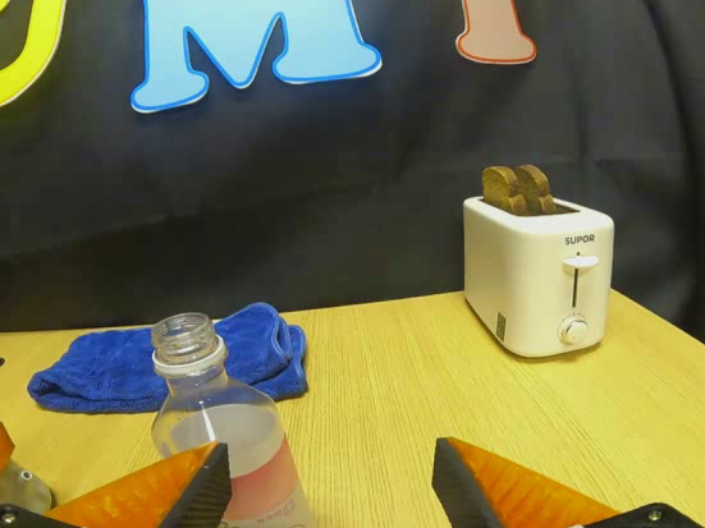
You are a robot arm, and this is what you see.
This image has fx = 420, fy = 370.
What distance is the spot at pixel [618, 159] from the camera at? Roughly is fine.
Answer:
I'd estimate 58 centimetres.
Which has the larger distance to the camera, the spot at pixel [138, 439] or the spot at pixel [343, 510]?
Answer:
The spot at pixel [138, 439], I'd say.
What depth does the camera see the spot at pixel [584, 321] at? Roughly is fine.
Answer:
I'd estimate 37 centimetres.
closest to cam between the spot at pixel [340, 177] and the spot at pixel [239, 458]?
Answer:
That's the spot at pixel [239, 458].
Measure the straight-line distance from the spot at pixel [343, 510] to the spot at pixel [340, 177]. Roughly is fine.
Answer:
It comes to 47 centimetres.
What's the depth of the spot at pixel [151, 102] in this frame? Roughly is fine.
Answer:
About 51 centimetres.
